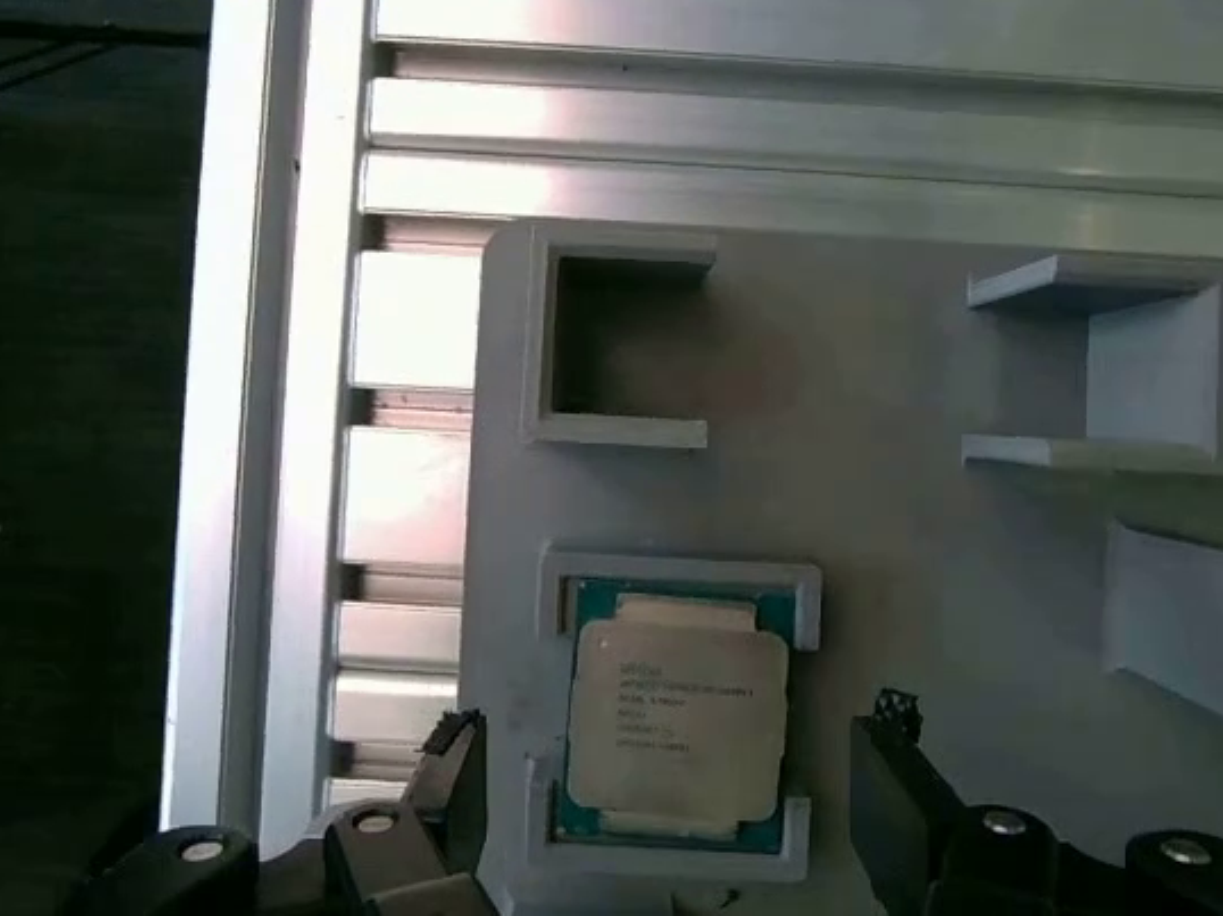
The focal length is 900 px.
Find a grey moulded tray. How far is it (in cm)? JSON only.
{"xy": [1128, 330], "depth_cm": 18.3}
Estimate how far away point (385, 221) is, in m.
0.208
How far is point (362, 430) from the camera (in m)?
0.204
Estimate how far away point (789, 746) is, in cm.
19.6
